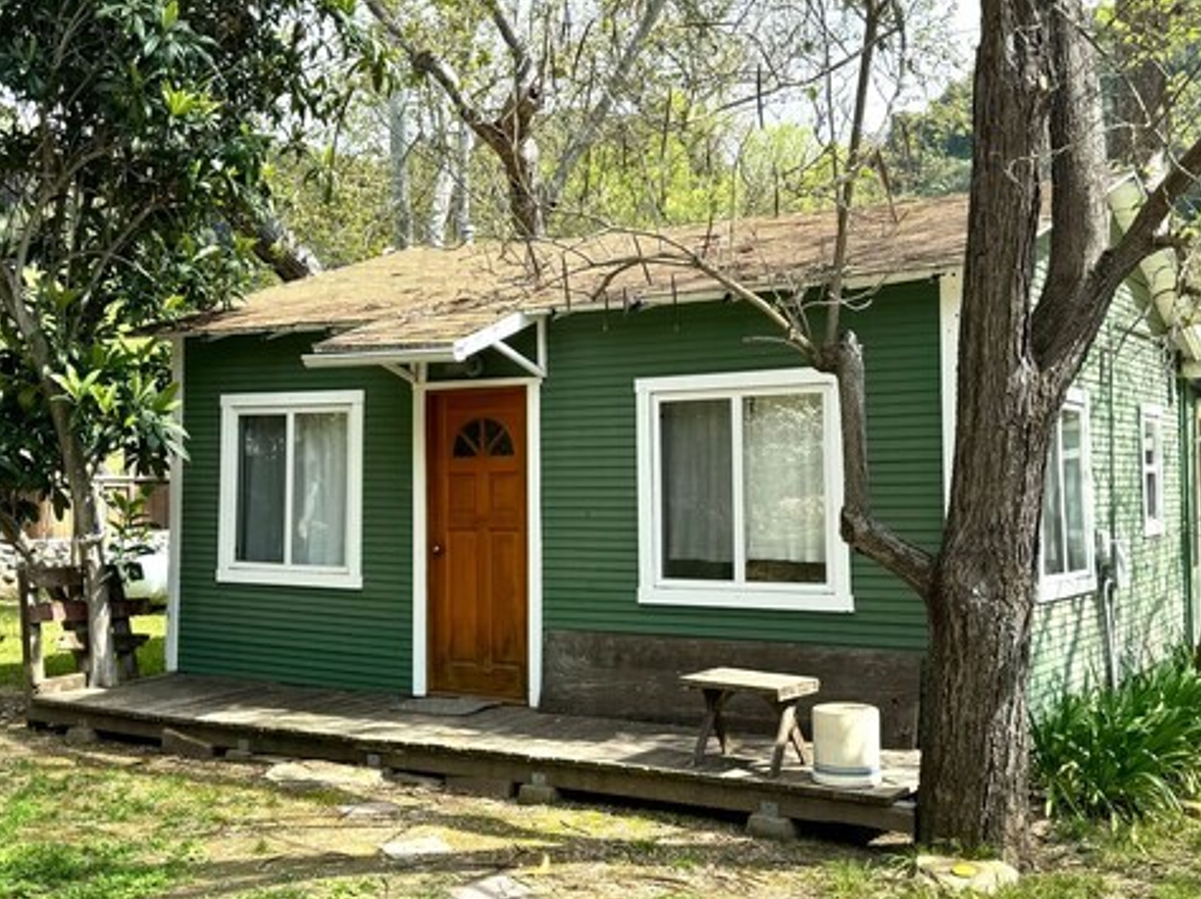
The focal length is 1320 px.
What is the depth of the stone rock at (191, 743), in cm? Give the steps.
Endpoints: (160, 738), (216, 753)
Actual span ≈ 39.1 cm
Span in the image = √((216 − 160)² + (753 − 738)²) = 58 px
Distance from the camera = focal length × actual span ÷ span in the image = 1320 × 39.1 ÷ 58 = 889.9 cm
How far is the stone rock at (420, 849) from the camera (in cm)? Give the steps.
Endpoints: (381, 851), (449, 845)
Actual span ≈ 34.4 cm
Span in the image = √((449 − 381)² + (851 − 845)²) = 68 px
Distance from the camera = focal length × actual span ÷ span in the image = 1320 × 34.4 ÷ 68 = 667.8 cm
